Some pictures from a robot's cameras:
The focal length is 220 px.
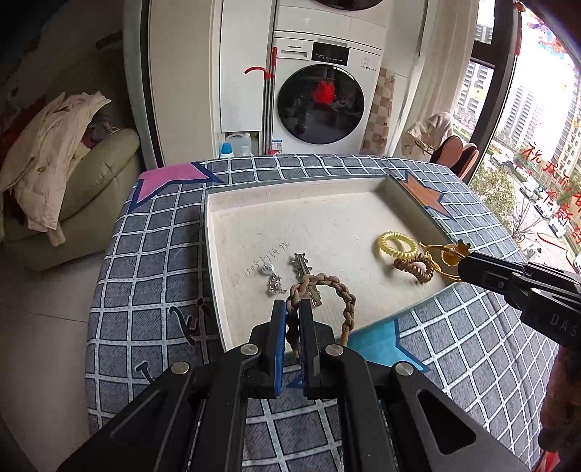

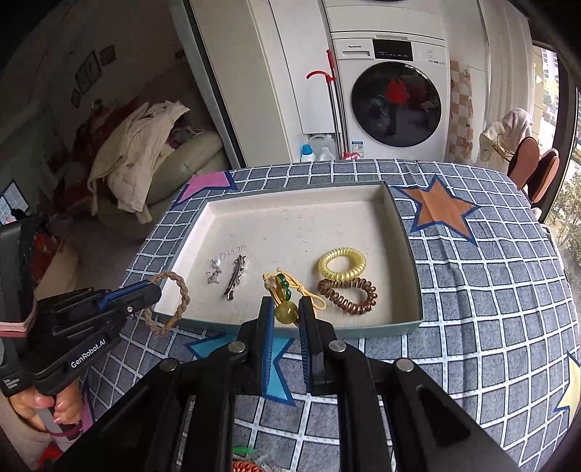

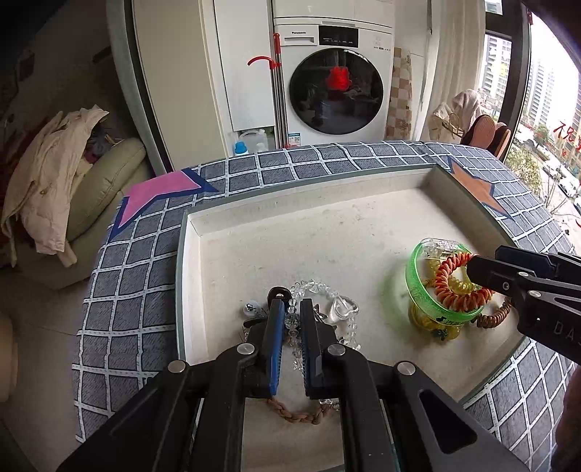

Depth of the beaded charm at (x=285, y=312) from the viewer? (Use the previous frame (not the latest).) 11.8cm
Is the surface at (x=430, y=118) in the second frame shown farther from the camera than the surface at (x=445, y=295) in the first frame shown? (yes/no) yes
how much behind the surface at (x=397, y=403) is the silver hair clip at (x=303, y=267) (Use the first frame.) 17.7cm
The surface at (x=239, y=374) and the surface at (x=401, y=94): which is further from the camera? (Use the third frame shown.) the surface at (x=401, y=94)
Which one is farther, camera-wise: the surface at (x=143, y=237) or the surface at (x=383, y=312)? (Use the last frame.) the surface at (x=143, y=237)
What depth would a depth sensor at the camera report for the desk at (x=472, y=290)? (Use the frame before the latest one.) 18.3cm
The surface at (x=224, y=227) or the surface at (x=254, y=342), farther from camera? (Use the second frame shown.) the surface at (x=224, y=227)
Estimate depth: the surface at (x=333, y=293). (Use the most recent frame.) 16.2cm
